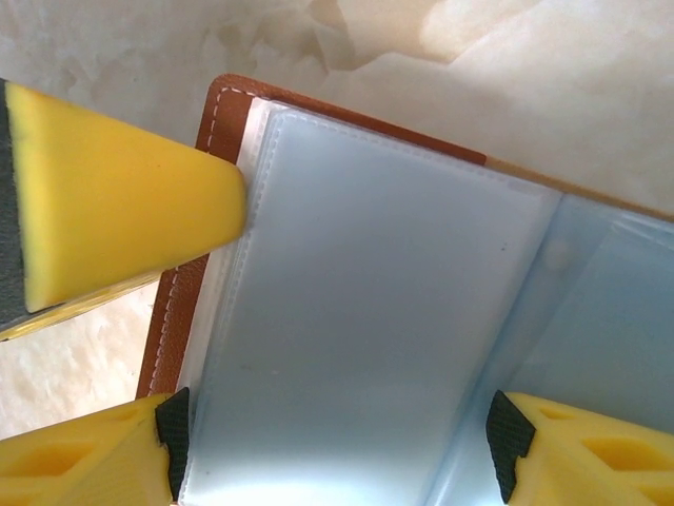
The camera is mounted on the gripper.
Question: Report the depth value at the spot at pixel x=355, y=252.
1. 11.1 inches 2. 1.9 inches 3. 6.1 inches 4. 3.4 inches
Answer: 4

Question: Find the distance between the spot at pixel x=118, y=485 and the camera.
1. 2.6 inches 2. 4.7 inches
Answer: 1

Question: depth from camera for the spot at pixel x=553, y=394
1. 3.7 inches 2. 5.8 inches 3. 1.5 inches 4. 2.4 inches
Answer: 1

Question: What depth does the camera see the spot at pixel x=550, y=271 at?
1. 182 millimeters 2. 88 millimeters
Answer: 2

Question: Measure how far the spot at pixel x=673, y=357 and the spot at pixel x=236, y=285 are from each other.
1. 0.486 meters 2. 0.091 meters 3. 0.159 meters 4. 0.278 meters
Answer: 2

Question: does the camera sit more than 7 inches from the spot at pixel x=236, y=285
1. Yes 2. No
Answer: 2

